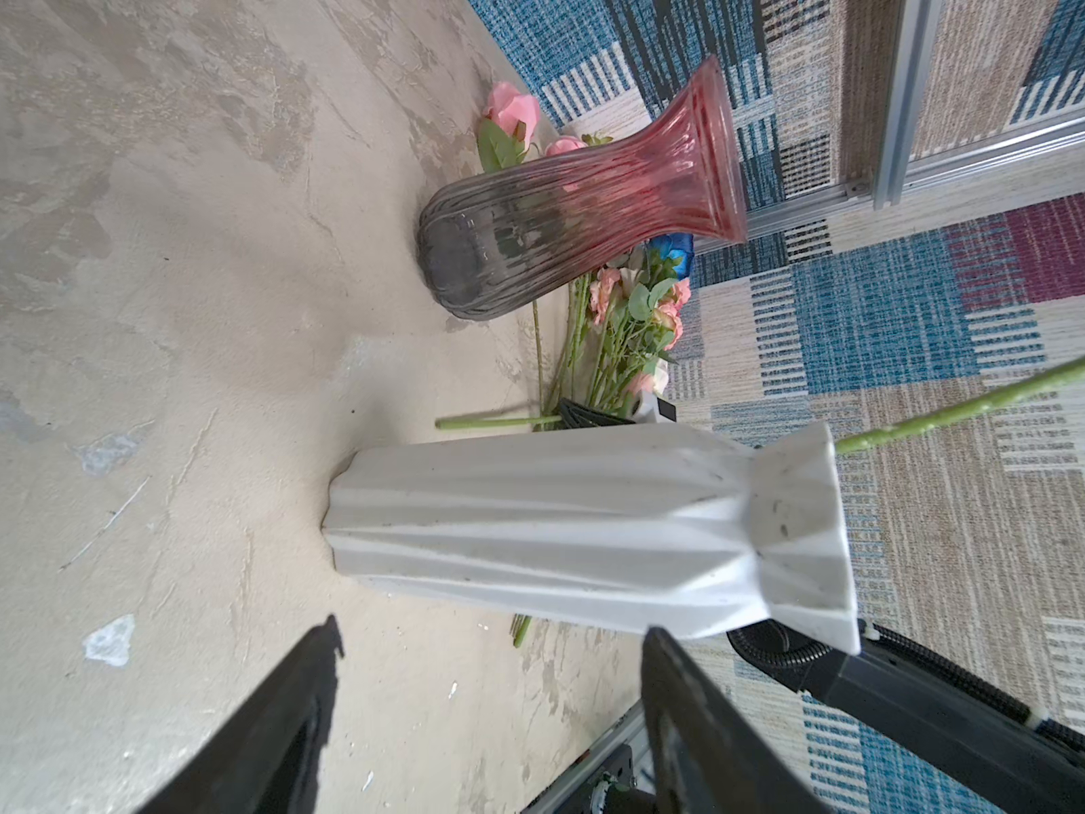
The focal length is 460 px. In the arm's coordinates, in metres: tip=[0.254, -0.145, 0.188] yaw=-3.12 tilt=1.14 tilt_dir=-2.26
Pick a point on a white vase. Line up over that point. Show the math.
White vase: at (635, 527)
Going straight down, the gripper lands at: (142, 601)
Error right in the image ≈ 0.082 m
Error up in the image ≈ 0.025 m
Image right, in the arm's axes = (cos(yaw), sin(yaw)) = (cos(-3.12), sin(-3.12)) = (-1.000, -0.022)
Image up, in the arm's axes = (-sin(yaw), cos(yaw)) = (0.022, -1.000)
Move = error right × image right + error up × image up = 0.082 × (-1.000, -0.022) + 0.025 × (0.022, -1.000) = (-0.081, -0.027) m
New position = tip + move = (0.254, -0.145) + (-0.081, -0.027) = (0.173, -0.172) m
Distance to move = √((-0.081)² + (-0.027)²) = 0.085 m
Already lined up (within 0.02 m)? 0.085 ≥ 0.02, so no
